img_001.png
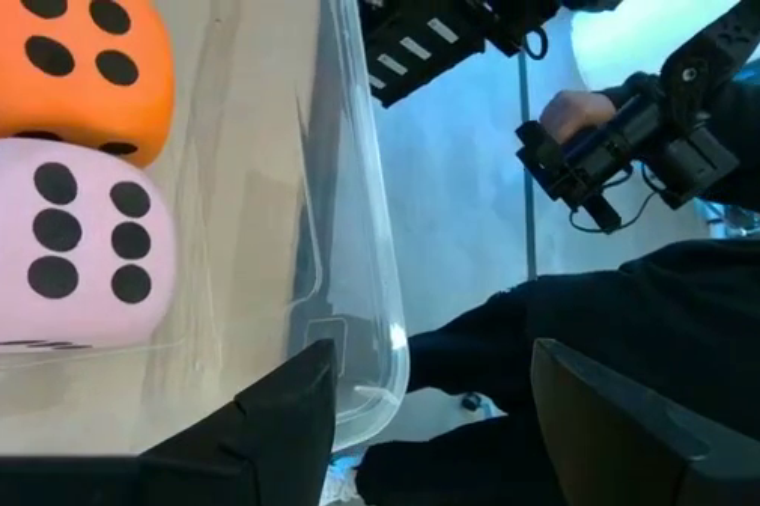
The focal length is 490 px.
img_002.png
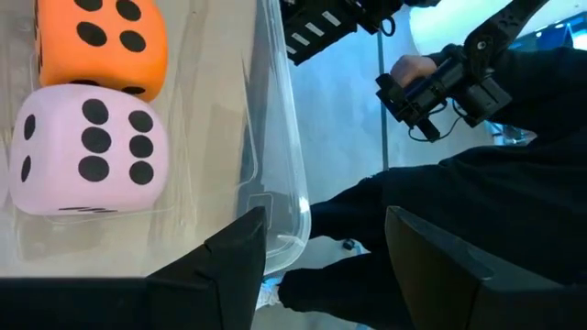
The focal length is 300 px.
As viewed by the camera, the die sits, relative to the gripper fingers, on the left.
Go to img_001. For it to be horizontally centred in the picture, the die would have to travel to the right.
